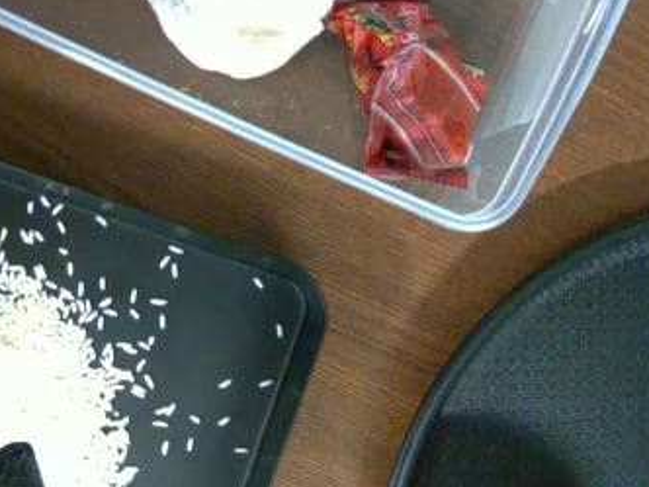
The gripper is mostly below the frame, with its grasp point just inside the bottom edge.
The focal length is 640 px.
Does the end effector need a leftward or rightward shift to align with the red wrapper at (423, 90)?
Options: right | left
right
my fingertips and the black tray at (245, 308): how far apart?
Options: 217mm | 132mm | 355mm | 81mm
217mm
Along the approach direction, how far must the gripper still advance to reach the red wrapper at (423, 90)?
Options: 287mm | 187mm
187mm
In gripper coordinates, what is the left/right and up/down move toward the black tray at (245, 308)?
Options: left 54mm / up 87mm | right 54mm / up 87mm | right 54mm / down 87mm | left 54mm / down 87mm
left 54mm / down 87mm
